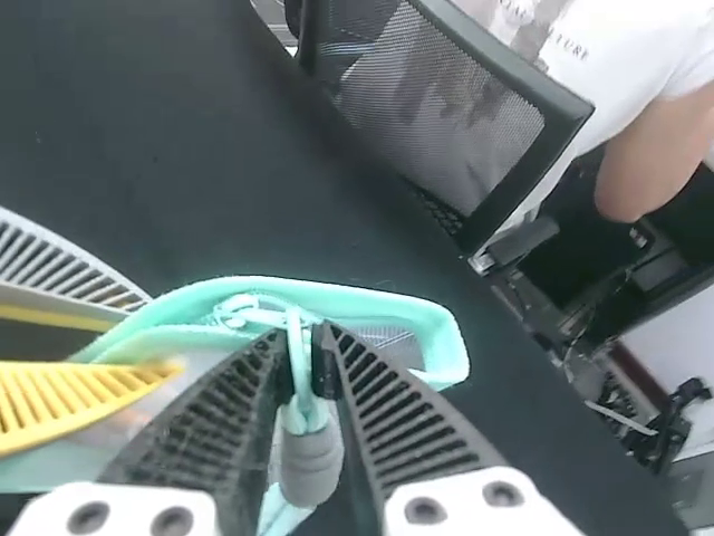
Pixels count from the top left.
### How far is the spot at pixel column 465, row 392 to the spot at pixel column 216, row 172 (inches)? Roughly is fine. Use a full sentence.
A string stretched from the spot at pixel column 465, row 392 to the spot at pixel column 216, row 172 would measure 12in.

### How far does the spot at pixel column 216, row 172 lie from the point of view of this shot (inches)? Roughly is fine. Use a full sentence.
The spot at pixel column 216, row 172 is at a depth of 19in.

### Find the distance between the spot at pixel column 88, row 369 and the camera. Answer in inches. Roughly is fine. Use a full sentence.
Along the camera's viewing axis, the spot at pixel column 88, row 369 is 6in out.

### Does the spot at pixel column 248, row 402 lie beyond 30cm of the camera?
no

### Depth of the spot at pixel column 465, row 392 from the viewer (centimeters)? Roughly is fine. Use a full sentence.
From where the picture was taken, the spot at pixel column 465, row 392 is about 45cm away.

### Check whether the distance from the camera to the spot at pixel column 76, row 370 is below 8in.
yes

